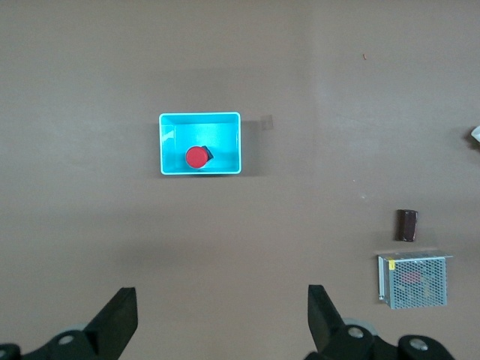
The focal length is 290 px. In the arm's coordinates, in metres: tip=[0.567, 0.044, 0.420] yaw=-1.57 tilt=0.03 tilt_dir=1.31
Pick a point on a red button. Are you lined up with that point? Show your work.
Red button: pixel (197, 155)
Where the gripper would land: (244, 197)
Gap right in the image: about -0.077 m
Gap up in the image: about 0.084 m
Image right, in the arm's axes = (cos(yaw), sin(yaw)) = (cos(-1.57), sin(-1.57)) = (0.001, -1.000)
Image up, in the arm's axes = (-sin(yaw), cos(yaw)) = (1.000, 0.001)
Move = gap right * image right + gap up * image up = -0.077 * (0.001, -1.000) + 0.084 * (1.000, 0.001) = (0.084, 0.077) m
New position = tip + move = (0.567, 0.044) + (0.084, 0.077) = (0.651, 0.121) m
Distance to move = sqrt(0.084^2 + 0.077^2) = 0.114 m
Lined up (within 0.02 m)? 0.114 >= 0.02, so no
